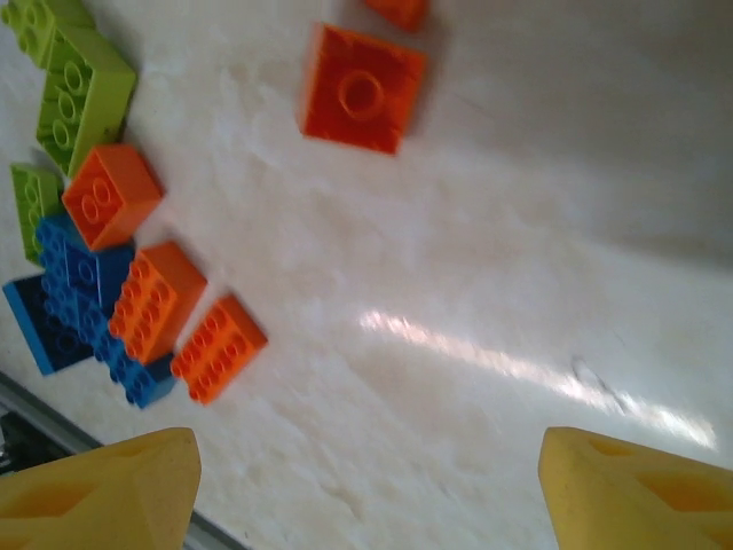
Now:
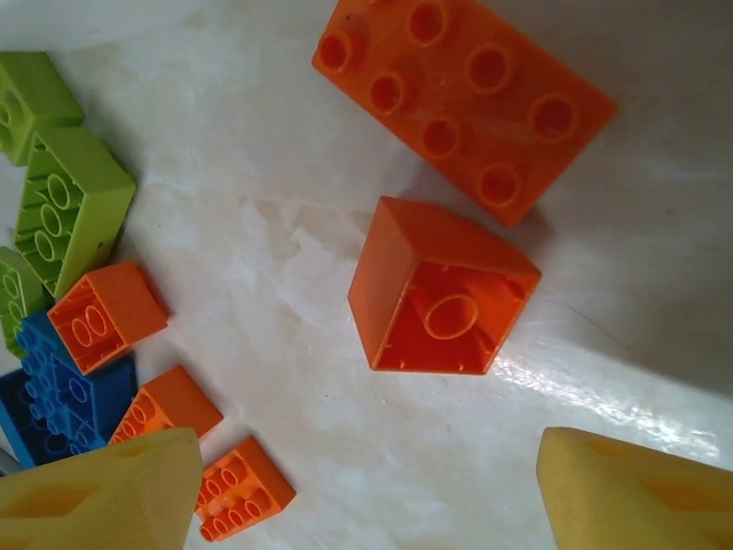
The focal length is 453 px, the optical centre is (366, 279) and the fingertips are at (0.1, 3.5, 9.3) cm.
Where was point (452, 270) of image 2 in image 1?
[357, 48]
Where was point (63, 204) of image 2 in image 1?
[76, 87]
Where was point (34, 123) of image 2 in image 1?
[55, 21]
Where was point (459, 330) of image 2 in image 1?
[369, 110]
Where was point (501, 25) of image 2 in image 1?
out of view
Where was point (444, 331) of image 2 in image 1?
[357, 109]
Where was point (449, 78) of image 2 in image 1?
out of view
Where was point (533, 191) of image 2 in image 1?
out of view
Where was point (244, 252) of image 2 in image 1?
[221, 117]
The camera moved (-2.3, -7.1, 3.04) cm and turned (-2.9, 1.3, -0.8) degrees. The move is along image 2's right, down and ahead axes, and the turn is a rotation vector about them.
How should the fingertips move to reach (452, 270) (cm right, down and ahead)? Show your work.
Same point in image 1: (357, 48)
Lens distortion: small
With the camera's turn undone = (357, 48) rotated by (2.9, -1.3, 0.8) degrees = (350, 18)
Shift in y = 18 - 270 = -252 px
Pixels from centre = 18 - 279 = -261 px
Depth = (focal length * move down - pixels from centre * move ahead) / shift = (453 * (-7.1) - (-261) * 3.04) / (-252) = (-3216.3 - (-793.44)) / (-252) = -2422.86 / (-252) = 9.6 cm
Right of the camera = (x - centre x) * depth / focal length = (452 - 366) * 9.6 / 453 = 1.8 cm
Down from the camera = (y - centre y) * depth / focal length = (270 - 279) * 9.6 / 453 = -0.2 cm
From the fingertips = (right, down, depth) - fingertips = (1.8, -0.2, 9.6) - (0.1, 3.5, 9.3) = (1.7, -3.7, 0.3) cm
Between the fingers? no
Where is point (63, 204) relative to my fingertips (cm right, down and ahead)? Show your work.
Same point in image 1: (76, 87)
Lens distortion: small
With the camera's turn undone = (76, 87) rotated by (2.9, -1.3, 0.8) degrees = (57, 52)
Shift in y = 52 - 204 = -152 px
Pixels from centre = 52 - 279 = -227 px
Depth = (focal length * move down - pixels from centre * move ahead) / shift = (453 * (-7.1) - (-227) * 3.04) / (-152) = (-3216.3 - (-690.08)) / (-152) = -2526.22 / (-152) = 16.6 cm
Right of the camera ≈ -11.3 cm
Down from the camera ≈ -2.8 cm
From the fingertips = (right, down, depth) - fingertips = (-11.3, -2.8, 16.6) - (0.1, 3.5, 9.3) = (-11.4, -6.3, 7.3) cm
Between the fingers? no
